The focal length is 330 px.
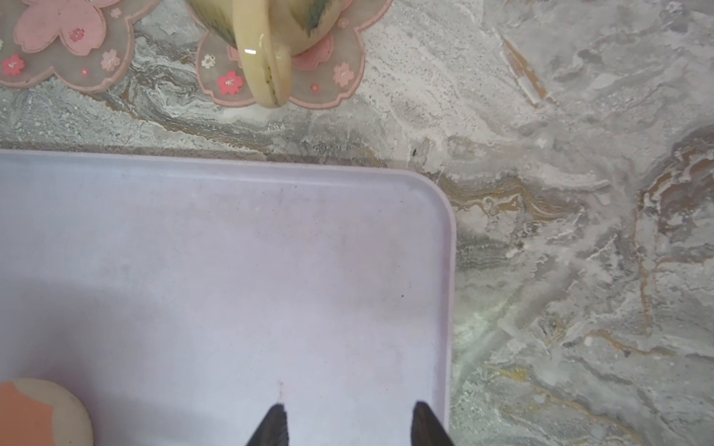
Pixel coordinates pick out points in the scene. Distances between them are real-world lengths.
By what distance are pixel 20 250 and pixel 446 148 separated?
30.0 cm

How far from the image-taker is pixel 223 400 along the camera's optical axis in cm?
19.8

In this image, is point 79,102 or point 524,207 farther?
point 79,102

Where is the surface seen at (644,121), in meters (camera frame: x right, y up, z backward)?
(0.179, 0.059, -0.212)

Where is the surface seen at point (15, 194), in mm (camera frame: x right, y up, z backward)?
(-244, 19, -227)

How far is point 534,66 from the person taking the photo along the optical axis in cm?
22.2

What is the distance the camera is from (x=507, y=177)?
0.212 meters

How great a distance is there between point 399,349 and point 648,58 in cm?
23.4

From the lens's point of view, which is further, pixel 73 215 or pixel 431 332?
pixel 73 215

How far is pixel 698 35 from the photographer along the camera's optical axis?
0.219 meters

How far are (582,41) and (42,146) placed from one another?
38.3 cm

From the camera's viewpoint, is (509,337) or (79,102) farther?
(79,102)

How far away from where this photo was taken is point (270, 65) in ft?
0.511

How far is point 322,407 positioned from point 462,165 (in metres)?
0.166

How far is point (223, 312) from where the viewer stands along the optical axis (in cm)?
20.6

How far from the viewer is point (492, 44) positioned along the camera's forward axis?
22.6 cm

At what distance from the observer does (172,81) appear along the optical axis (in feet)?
0.776

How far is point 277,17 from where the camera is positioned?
17.0 centimetres

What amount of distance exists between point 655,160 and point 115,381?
364mm

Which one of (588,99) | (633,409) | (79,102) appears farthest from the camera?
(79,102)

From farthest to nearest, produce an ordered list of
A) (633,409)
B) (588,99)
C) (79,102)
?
(79,102)
(588,99)
(633,409)

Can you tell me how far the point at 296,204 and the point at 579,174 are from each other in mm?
178

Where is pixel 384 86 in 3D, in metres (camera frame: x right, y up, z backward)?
(0.019, 0.086, -0.226)
